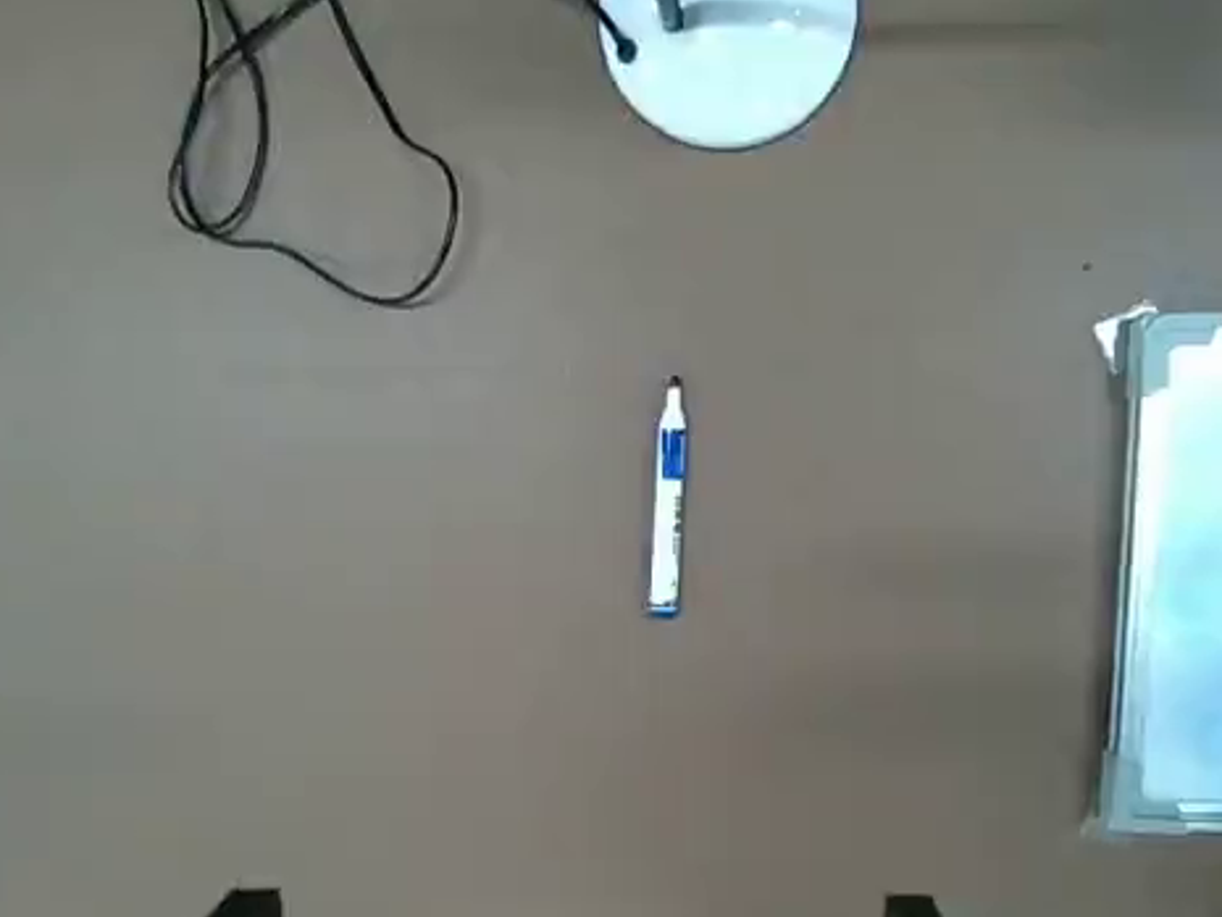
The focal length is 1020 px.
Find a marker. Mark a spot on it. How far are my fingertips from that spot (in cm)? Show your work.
Where the fingertips would meet: pixel (589, 910), depth ≈ 15.6 cm
Marker: pixel (663, 503), depth ≈ 58.2 cm
Ahead = object depth - fingertip depth = 58.2 - 15.6 = 42.6 cm
Right of the fingertips ≈ 2.0 cm
Down from the fingertips ≈ -9.4 cm
Distance = sqrt(ahead^2 + right^2 + down^2) = sqrt(42.6^2 + 2.0^2 + (-9.4)^2) = 43.7 cm
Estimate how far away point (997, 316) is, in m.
0.570
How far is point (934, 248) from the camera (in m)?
0.566
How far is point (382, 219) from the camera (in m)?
0.572
